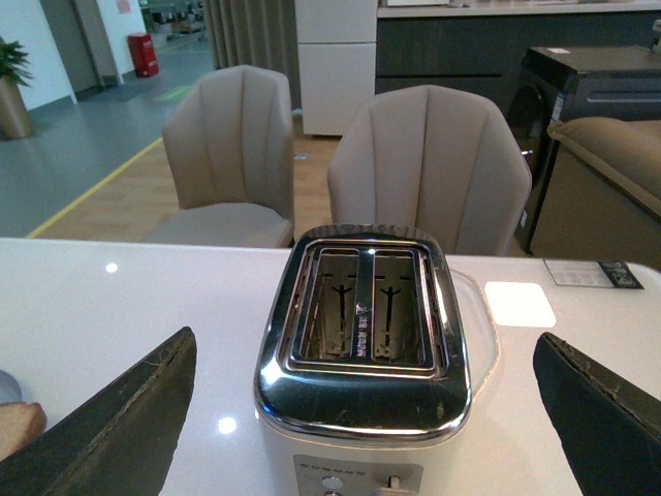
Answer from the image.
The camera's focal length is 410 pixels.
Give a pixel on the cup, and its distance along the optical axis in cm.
I don't see any cup in this image.
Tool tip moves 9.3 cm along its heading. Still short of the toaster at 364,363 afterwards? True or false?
True.
